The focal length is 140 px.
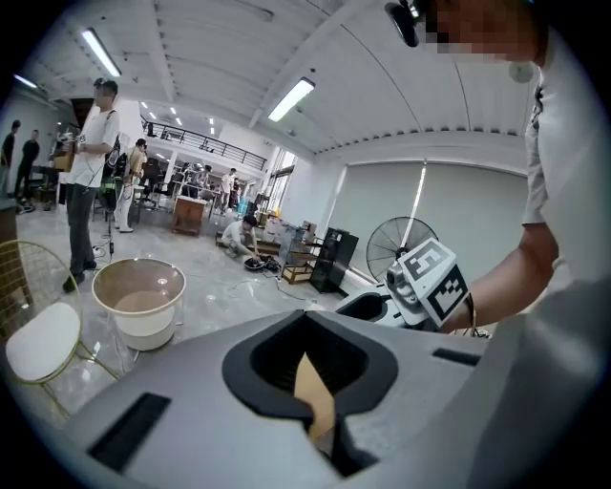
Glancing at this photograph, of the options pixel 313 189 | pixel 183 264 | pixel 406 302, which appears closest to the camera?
pixel 406 302

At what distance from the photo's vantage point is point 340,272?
7.846 ft

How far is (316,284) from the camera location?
2.44 m

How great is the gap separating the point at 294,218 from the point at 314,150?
6.669ft

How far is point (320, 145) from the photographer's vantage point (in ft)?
10.72

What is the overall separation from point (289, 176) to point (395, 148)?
3.61 metres

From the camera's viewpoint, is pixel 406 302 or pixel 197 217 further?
pixel 197 217

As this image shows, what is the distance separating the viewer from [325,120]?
224.5 centimetres

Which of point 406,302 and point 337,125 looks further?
point 337,125

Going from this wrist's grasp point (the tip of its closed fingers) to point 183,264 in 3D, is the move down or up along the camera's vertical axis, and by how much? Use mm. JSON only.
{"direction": "down", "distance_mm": 298}

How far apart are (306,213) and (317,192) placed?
2.029 ft

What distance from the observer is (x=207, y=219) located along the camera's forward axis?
3.31 m

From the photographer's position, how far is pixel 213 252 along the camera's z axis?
2382mm

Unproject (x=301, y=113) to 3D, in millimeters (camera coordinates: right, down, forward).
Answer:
(-88, -2334, 2153)

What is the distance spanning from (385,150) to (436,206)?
1.38 meters

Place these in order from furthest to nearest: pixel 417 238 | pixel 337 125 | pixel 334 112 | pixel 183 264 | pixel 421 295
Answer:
pixel 337 125, pixel 334 112, pixel 183 264, pixel 417 238, pixel 421 295

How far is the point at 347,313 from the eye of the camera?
216 mm

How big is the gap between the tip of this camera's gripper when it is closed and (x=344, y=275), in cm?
253.0

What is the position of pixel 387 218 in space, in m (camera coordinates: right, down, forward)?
(1.397, -0.362, 2.271)

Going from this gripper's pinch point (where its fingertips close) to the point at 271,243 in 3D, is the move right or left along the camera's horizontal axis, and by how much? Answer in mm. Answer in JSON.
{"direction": "left", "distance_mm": 914}

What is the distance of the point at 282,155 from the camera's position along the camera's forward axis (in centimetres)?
468.8

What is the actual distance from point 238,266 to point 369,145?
3.29 meters

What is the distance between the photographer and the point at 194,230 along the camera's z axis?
2776 mm

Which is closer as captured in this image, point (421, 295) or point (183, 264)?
point (421, 295)

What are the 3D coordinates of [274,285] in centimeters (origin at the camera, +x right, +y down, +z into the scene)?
(-47.4, 69.1, 207.8)

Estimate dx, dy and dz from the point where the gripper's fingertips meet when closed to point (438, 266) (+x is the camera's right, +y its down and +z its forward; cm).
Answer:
(14.1, -2.2, 1.6)

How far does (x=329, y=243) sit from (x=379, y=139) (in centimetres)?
217.3
